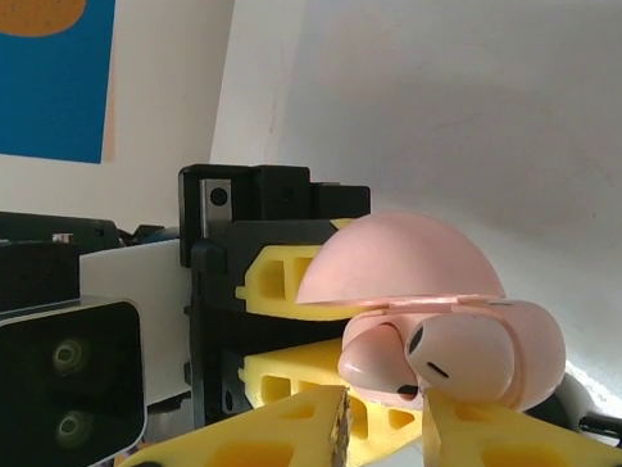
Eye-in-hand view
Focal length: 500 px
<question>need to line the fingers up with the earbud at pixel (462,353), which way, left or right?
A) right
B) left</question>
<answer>A) right</answer>
